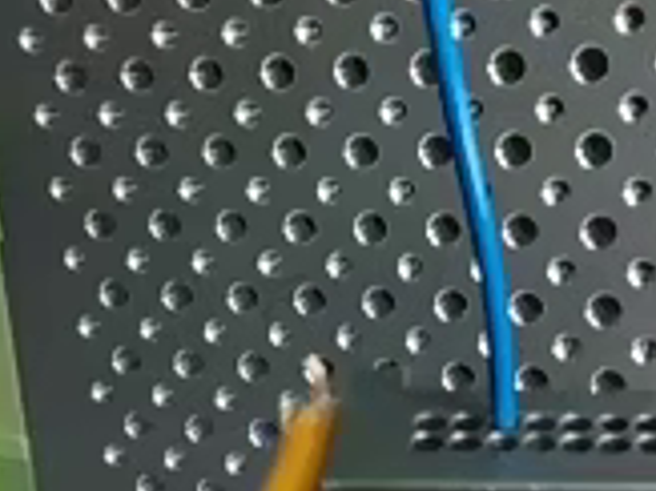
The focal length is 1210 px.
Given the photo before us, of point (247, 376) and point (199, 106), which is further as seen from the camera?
point (247, 376)

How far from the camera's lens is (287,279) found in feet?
1.073

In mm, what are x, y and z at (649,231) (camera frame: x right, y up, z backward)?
(76, 3, -279)

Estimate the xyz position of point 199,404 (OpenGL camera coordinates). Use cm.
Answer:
(-3.6, -4.5, -35.3)

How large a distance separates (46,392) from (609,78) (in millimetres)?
197

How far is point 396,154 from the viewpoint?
0.991 feet

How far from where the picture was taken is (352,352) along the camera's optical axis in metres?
0.326

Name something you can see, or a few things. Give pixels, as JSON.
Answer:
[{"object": "connector", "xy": [533, 464]}, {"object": "blue cable", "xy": [456, 122]}]

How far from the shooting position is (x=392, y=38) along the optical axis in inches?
11.57

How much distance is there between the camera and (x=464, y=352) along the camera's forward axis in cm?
31.1

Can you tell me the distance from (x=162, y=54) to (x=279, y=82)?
3.2 cm

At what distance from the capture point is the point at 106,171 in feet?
1.118

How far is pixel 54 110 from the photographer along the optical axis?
345 mm

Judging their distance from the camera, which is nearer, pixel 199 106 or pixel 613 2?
pixel 613 2

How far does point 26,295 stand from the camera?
36.7 centimetres

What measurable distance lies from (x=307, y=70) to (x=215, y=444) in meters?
0.115

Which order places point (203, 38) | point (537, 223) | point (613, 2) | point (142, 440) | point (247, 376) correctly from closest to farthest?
point (613, 2), point (537, 223), point (203, 38), point (247, 376), point (142, 440)

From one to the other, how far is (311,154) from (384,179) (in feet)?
0.066
